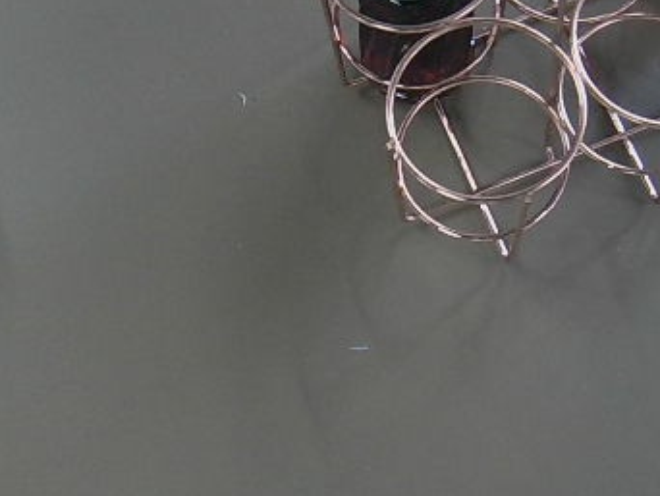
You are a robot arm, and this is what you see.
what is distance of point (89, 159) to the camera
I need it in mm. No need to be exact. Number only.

537

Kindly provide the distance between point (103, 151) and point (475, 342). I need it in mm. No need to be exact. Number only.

243

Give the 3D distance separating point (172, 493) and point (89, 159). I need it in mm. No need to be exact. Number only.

199

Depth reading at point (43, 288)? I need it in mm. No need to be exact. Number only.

520

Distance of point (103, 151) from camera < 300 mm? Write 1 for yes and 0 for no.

0

